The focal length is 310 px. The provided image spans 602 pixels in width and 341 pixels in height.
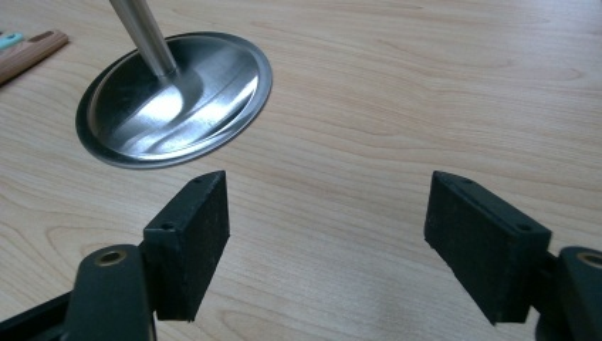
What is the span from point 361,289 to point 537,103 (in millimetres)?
168

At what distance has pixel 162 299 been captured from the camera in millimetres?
69

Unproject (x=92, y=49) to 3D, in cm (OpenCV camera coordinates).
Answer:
(-19.1, -11.1, 28.2)

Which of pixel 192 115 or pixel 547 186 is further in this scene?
pixel 192 115

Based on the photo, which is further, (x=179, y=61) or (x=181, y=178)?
(x=179, y=61)

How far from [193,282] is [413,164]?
144mm

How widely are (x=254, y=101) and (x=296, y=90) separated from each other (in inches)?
1.24

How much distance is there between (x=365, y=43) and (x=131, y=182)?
201 mm

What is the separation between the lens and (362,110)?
0.680ft

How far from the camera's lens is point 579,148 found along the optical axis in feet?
0.575

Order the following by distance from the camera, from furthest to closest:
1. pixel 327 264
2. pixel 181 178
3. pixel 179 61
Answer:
pixel 179 61 > pixel 181 178 > pixel 327 264

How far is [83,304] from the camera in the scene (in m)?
0.051

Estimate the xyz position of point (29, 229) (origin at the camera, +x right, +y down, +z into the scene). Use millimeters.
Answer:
(-157, 34, 177)

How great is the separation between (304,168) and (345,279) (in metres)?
0.068

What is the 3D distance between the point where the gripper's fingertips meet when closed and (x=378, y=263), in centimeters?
6.0

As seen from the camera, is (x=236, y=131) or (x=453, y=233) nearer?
(x=453, y=233)

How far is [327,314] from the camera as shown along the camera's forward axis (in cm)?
13.8

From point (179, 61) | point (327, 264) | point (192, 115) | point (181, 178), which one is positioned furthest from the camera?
point (179, 61)

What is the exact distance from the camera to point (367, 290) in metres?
0.142

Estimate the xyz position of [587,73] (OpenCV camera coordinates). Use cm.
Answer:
(19.5, -6.6, 20.8)

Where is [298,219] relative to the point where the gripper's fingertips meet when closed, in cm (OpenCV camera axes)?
(-1.0, 2.0, 5.4)

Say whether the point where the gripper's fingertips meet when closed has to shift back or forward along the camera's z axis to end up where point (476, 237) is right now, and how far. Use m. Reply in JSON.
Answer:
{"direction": "back", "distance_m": 0.036}

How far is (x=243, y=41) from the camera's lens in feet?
0.839

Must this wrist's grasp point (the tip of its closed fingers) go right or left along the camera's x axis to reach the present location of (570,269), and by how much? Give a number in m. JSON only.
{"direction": "right", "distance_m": 0.043}

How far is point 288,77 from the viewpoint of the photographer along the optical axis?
233 mm

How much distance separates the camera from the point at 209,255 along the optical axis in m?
0.083

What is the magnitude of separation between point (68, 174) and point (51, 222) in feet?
0.114
